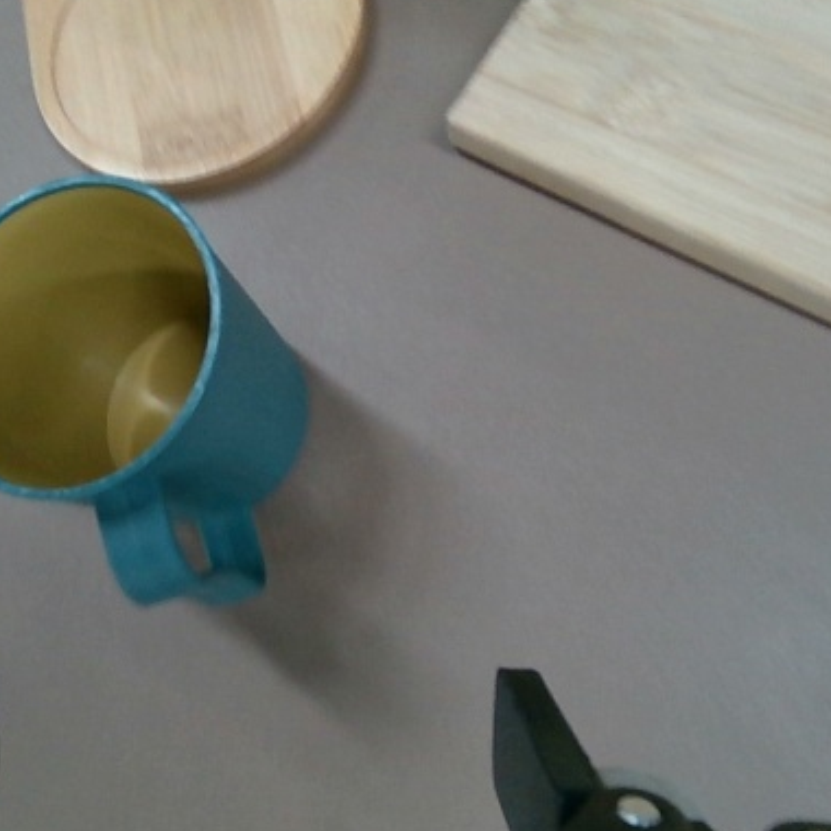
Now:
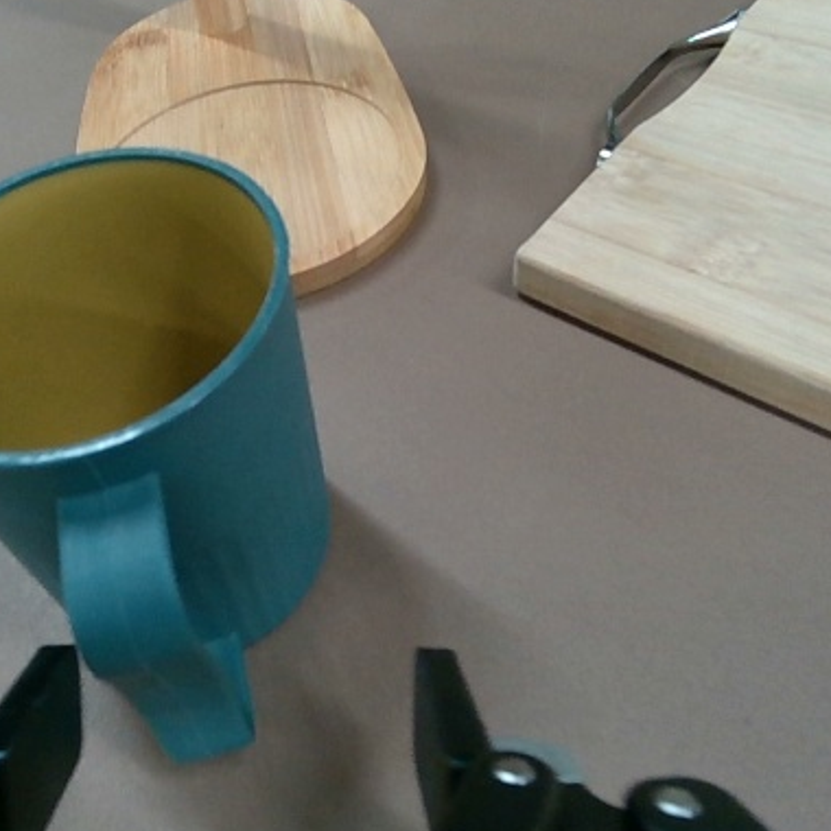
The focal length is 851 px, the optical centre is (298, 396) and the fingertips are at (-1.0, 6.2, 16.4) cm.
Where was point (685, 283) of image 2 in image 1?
[597, 139]
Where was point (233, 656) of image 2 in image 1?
[241, 519]
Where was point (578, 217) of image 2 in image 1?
[504, 69]
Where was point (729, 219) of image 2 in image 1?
[644, 56]
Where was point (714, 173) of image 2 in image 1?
out of view
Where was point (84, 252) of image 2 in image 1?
[65, 245]
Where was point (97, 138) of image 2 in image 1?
[41, 6]
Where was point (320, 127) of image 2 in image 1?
out of view
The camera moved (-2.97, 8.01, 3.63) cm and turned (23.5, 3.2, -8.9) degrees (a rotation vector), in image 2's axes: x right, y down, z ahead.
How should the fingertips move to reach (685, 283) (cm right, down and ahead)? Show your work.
Same point in image 1: (597, 139)
Lens distortion: small
Corrected for the turn = (597, 139) rotated by (-23.5, -3.2, 8.9) degrees = (545, 539)
Parallax in y = 539 - 283 = 256 px
Pixels from centre = 539 - 396 = 143 px
Depth = (focal length * move down - pixels from centre * move ahead) / parallax = (851 * 8.01 - 143 * 3.63) / 256 = (6816.51 - 519.09) / 256 = 6297.42 / 256 = 24.6 cm
Right of the camera = (x - centre x) * depth / focal length = (685 - 298) * 24.6 / 851 = 11.2 cm
Down from the camera = (y - centre y) * depth / focal length = (283 - 396) * 24.6 / 851 = -3.3 cm
From the fingertips = (right, down, depth) - fingertips = (11.2, -3.3, 24.6) - (-1.0, 6.2, 16.4) = (12.2, -9.5, 8.2) cm
Between the fingers? no
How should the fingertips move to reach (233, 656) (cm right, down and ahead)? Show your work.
Same point in image 1: (241, 519)
Lens distortion: small
Corrected for the turn = (241, 519) rotated by (-23.5, -3.2, 8.9) degrees = (127, 906)
Parallax in y = 906 - 656 = 250 px
Pixels from centre = 906 - 396 = 510 px
Depth = (focal length * move down - pixels from centre * move ahead) / parallax = (851 * 8.01 - 510 * 3.63) / 250 = (6816.51 - 1851.3) / 250 = 4965.21 / 250 = 19.9 cm
Right of the camera = (x - centre x) * depth / focal length = (233 - 298) * 19.9 / 851 = -1.5 cm
Down from the camera = (y - centre y) * depth / focal length = (656 - 396) * 19.9 / 851 = 6.1 cm
From the fingertips = (right, down, depth) - fingertips = (-1.5, 6.1, 19.9) - (-1.0, 6.2, 16.4) = (-0.5, -0.1, 3.5) cm
Between the fingers? no
